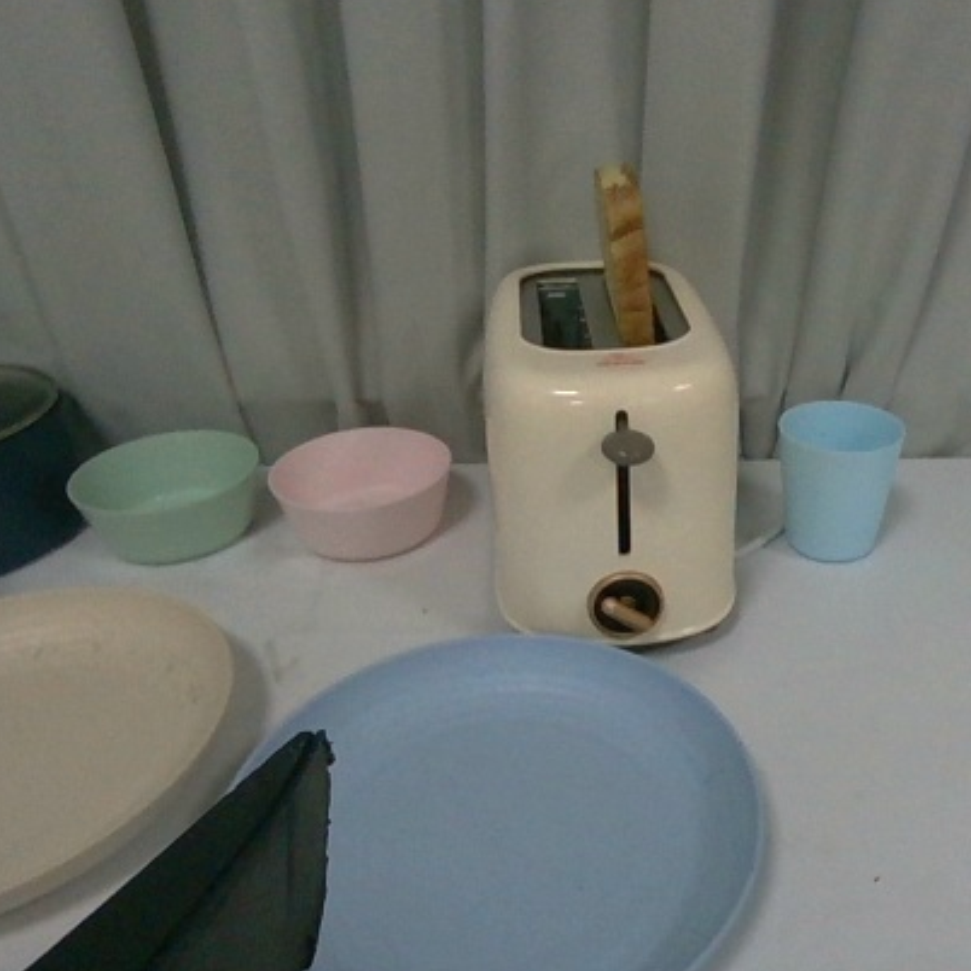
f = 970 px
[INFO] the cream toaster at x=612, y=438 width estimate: 12.5 centimetres.
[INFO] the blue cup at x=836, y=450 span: 10.5 centimetres.
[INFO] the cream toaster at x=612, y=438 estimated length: 19.7 centimetres.
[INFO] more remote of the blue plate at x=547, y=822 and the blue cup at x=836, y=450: The blue cup.
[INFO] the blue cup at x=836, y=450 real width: 6.6 centimetres.
